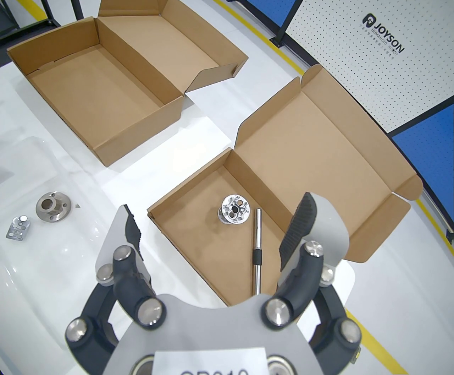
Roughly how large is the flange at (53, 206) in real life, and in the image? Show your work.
True span: about 5.3 cm
Endpoints: (46, 193), (60, 220)
Apparent span = sqrt((60 - 46)^2 + (220 - 193)^2) = 30 px
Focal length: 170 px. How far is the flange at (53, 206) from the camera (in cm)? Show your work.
Distance = focal length * true span / apparent span = 170 * 5.3 / 30 = 30.0 cm
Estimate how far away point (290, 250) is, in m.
0.087
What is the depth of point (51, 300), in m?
0.252
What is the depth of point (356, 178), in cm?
34.6
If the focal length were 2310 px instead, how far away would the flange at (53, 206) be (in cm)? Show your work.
Distance = focal length * true span / apparent span = 2310 * 5.3 / 30 = 408.1 cm
